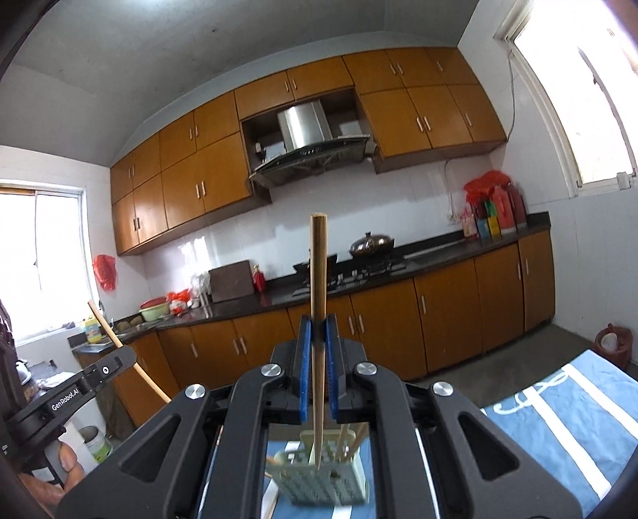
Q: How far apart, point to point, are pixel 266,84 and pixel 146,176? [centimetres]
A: 134.7 centimetres
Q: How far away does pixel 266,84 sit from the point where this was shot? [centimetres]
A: 157.5 centimetres
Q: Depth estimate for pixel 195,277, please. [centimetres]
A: 203.2 centimetres
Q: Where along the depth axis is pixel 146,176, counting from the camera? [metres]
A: 1.768 metres
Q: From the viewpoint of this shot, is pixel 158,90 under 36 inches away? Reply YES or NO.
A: NO
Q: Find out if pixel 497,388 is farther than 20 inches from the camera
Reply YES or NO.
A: YES
